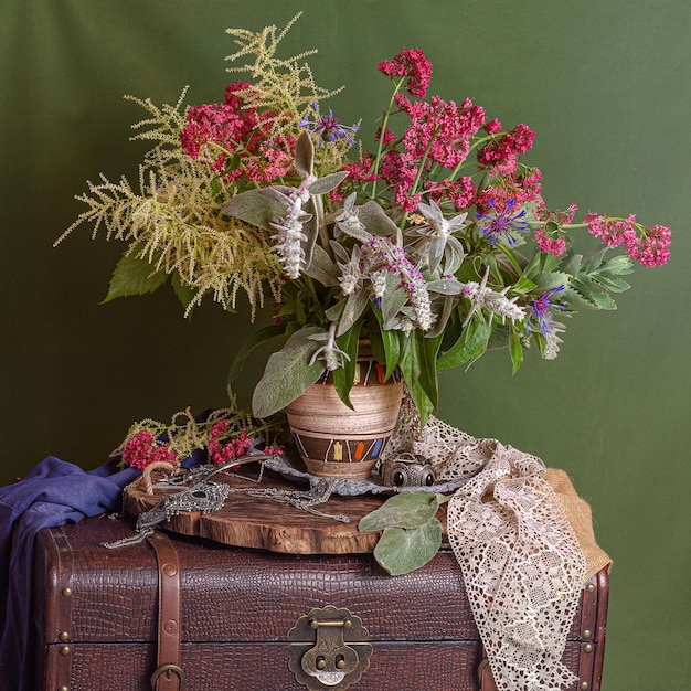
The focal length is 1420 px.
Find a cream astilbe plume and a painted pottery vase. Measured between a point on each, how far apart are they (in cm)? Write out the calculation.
Cream astilbe plume: pixel (181, 220), depth ≈ 128.0 cm
Painted pottery vase: pixel (344, 425), depth ≈ 130.7 cm
Offset across the image ≈ 23.7 cm
Depth offset = 130.7 - 128.0 = 2.7 cm
Straight-line distance = √(offset across the image² + depth offset²) = √(23.7² + 2.7²) = 23.9 cm
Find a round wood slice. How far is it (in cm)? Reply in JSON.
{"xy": [270, 519], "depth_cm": 122.2}
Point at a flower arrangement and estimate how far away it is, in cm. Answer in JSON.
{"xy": [359, 227], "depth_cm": 121.4}
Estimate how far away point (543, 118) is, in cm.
164.8
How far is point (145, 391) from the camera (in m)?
1.67
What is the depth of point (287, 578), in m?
1.20
